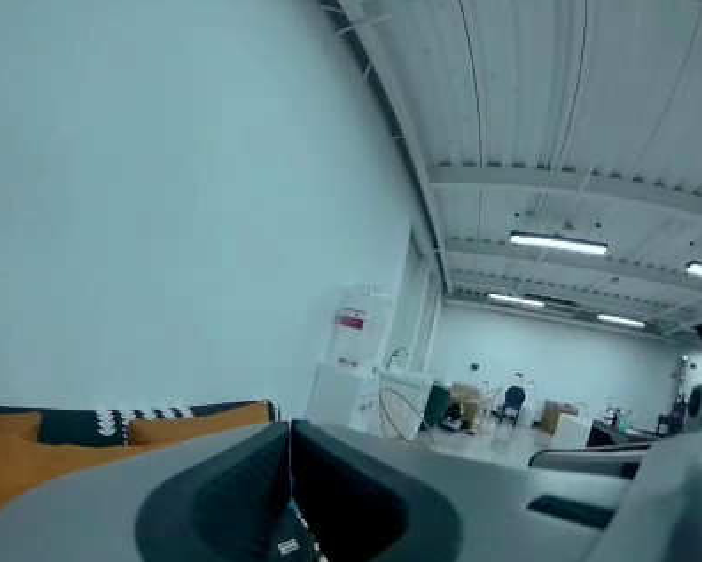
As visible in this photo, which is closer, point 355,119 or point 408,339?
point 355,119

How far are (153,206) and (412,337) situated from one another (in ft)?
13.865

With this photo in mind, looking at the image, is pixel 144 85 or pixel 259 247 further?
pixel 259 247

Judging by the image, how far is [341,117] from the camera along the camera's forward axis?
1.429 m

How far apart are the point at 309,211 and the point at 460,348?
21.055 ft

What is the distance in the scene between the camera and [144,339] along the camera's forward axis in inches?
22.58

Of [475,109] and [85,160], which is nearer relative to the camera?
[85,160]

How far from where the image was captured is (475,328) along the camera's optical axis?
21.659 ft

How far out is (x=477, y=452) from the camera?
11.154 ft

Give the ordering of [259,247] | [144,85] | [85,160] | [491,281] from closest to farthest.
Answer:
[85,160] → [144,85] → [259,247] → [491,281]

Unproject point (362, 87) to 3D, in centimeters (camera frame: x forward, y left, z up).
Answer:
(164.8, -13.4, 130.9)

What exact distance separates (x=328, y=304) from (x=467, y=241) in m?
3.591

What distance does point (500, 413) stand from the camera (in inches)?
235.41

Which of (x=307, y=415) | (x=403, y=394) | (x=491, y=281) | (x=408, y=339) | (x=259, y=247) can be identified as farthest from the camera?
(x=491, y=281)

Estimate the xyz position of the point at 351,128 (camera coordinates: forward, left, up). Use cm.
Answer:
(155.7, -3.7, 93.5)

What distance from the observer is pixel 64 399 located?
36.8 cm

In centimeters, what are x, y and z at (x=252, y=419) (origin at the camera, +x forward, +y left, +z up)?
(83.3, 33.1, -49.5)

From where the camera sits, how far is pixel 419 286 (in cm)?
455.1

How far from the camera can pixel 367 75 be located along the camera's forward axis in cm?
166.5

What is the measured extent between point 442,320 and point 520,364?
7.249 ft

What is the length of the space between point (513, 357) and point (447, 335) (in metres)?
1.697

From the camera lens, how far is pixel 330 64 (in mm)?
1277

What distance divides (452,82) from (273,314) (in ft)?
6.702
